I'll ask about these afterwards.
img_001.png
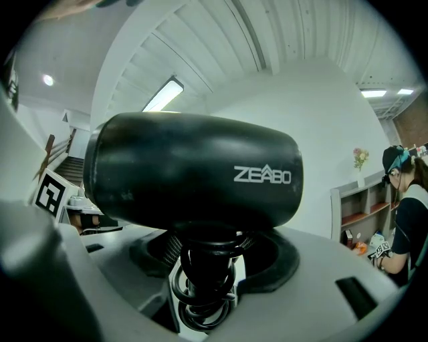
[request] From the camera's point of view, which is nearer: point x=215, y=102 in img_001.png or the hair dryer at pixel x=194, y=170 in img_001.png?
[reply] the hair dryer at pixel x=194, y=170 in img_001.png
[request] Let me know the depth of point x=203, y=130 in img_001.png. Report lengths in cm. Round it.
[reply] 6 cm
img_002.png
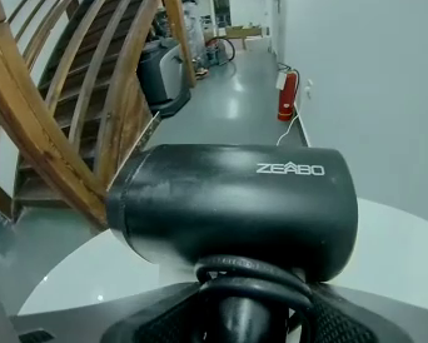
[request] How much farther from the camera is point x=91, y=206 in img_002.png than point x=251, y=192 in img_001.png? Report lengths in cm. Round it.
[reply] 76 cm
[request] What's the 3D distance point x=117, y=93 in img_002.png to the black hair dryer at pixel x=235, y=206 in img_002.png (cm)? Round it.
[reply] 166 cm
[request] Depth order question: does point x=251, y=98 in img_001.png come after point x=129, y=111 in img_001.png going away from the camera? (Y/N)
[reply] N
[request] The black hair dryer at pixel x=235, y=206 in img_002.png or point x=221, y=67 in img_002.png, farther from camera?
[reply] point x=221, y=67 in img_002.png
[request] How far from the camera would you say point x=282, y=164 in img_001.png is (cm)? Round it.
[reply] 7 cm
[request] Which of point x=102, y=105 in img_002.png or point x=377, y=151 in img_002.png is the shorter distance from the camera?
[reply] point x=377, y=151 in img_002.png
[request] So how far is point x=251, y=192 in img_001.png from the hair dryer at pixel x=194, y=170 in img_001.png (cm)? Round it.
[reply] 4 cm
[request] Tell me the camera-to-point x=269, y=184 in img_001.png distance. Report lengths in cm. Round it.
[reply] 6 cm
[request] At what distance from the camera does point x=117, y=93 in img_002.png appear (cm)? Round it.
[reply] 142 cm
